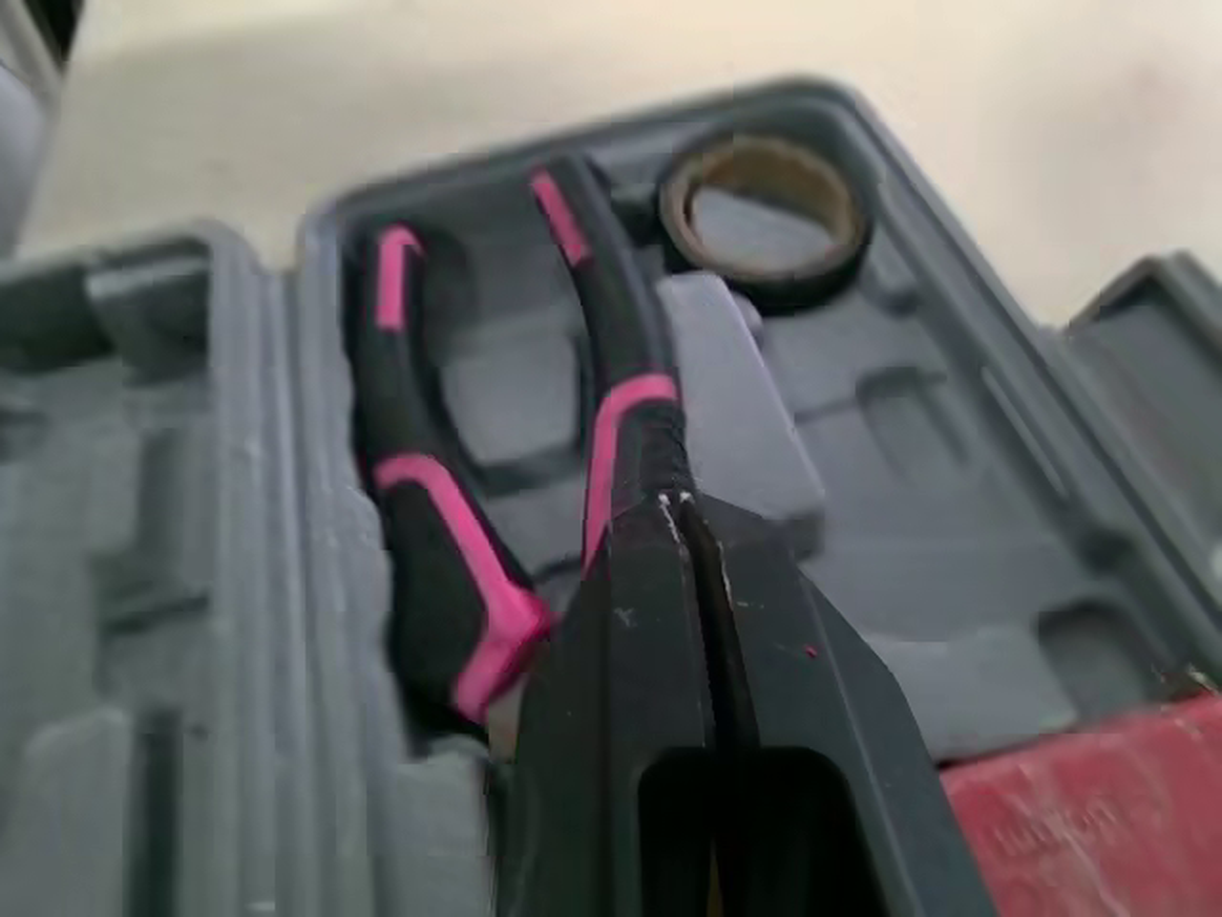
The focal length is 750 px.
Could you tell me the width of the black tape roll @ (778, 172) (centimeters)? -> 4.3 centimeters.
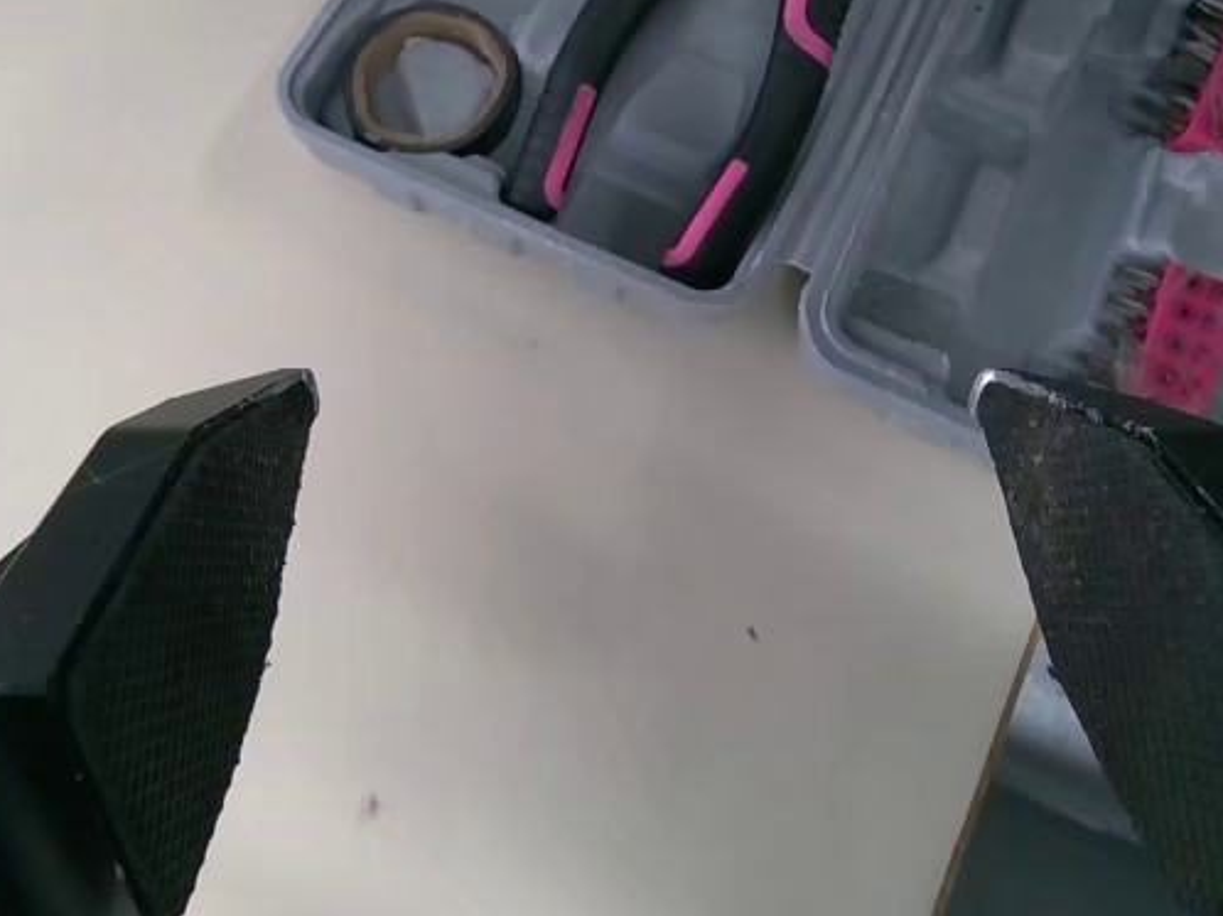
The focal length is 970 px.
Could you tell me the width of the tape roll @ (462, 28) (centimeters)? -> 4.1 centimeters.
